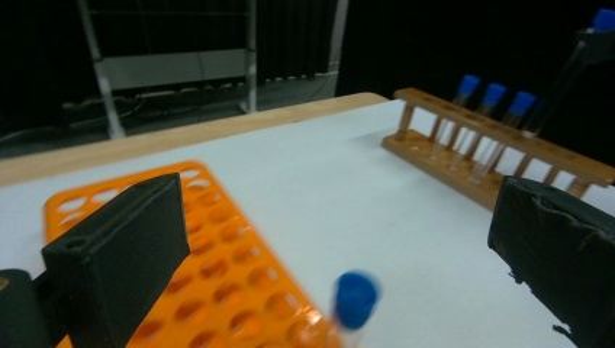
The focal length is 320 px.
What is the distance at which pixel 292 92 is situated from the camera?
237.2 cm

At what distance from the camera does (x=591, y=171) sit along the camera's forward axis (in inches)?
11.05

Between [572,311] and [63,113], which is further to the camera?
[63,113]

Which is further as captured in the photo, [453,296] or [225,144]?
[225,144]

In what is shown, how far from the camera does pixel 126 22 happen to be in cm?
164.9

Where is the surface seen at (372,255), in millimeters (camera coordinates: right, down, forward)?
(59, 74, 288)

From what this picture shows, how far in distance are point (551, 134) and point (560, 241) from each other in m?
0.987

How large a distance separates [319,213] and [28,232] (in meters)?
0.261

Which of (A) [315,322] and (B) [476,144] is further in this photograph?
(B) [476,144]

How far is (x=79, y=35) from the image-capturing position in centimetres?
165.4

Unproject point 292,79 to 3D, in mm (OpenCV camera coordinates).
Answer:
(-127, -794, 2611)

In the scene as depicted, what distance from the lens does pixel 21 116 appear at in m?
1.441

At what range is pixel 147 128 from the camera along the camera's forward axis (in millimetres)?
1719

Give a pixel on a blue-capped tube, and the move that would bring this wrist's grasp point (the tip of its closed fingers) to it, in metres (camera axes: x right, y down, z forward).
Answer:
(354, 297), offset (0.007, 0.037, -0.001)

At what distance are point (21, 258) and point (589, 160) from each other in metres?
0.508

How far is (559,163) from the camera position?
29.8cm

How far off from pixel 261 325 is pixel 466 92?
13.04 inches

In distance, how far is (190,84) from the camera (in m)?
2.146
